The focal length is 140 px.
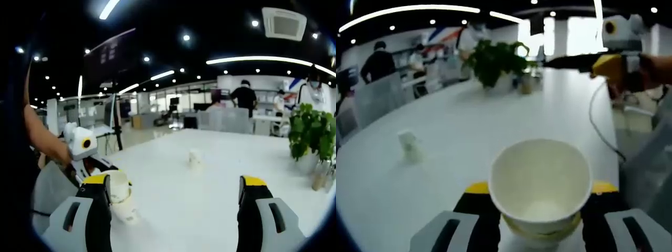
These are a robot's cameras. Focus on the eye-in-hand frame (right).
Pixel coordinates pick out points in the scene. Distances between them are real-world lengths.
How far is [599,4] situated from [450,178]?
14.365 ft

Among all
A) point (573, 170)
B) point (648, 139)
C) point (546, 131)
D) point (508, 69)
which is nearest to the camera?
point (573, 170)

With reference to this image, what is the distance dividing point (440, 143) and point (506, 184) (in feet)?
1.133

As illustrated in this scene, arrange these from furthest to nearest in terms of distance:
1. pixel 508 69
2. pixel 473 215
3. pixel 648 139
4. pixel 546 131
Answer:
pixel 508 69 > pixel 546 131 > pixel 648 139 > pixel 473 215

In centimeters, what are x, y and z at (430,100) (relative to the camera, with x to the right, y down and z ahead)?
(-47.7, -14.7, 81.7)

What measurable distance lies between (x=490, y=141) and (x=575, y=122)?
0.265 m

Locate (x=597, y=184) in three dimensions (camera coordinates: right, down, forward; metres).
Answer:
(0.060, 0.041, 0.075)

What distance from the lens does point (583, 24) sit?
351.1 centimetres

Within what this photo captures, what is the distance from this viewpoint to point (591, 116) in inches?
16.97

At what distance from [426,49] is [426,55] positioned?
194 mm

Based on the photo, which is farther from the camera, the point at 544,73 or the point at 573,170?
the point at 544,73

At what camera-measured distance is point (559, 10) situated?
3730 mm

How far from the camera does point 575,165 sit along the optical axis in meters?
0.089

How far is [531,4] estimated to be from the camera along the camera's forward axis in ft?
11.651

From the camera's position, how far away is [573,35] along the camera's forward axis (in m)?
3.969

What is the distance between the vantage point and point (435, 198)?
0.225 m

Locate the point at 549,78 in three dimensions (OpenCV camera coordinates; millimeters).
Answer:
(370, -403, 1114)

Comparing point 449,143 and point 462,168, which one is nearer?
point 462,168

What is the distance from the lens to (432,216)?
188 millimetres

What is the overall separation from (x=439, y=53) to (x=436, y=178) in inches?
213.46

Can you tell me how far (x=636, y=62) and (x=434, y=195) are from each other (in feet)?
1.280

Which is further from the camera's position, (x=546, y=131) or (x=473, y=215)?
(x=546, y=131)

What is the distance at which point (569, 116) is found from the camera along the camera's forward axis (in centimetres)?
45.5
